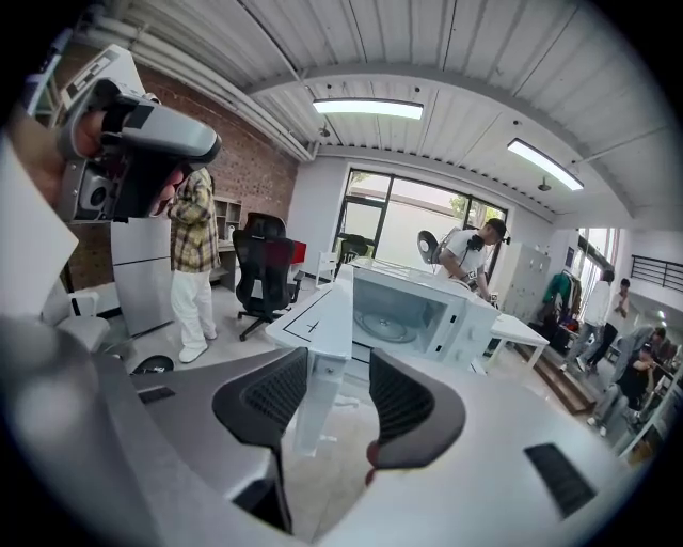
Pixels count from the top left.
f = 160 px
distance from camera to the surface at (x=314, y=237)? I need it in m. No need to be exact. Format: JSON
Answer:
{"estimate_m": 3.5}
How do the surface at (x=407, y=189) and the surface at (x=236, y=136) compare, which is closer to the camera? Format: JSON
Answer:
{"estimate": "surface at (x=236, y=136)"}
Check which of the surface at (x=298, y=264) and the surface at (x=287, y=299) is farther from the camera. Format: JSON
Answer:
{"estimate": "surface at (x=298, y=264)"}
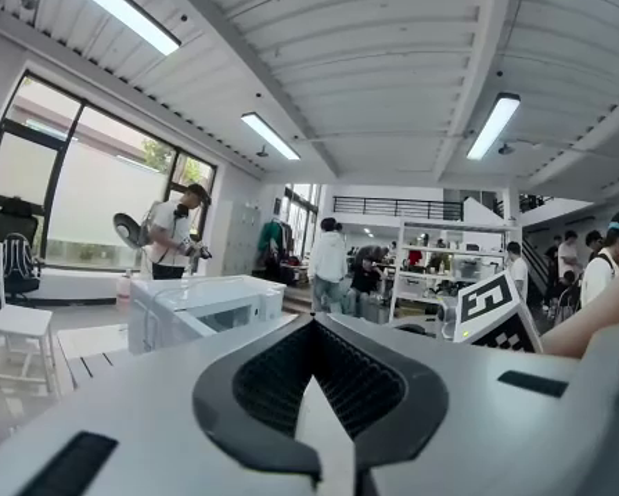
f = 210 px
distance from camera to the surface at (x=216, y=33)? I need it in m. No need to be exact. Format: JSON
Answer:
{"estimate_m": 1.0}
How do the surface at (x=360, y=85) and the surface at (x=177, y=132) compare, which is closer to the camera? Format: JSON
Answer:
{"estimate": "surface at (x=360, y=85)"}
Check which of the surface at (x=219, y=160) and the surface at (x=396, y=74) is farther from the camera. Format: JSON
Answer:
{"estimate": "surface at (x=219, y=160)"}
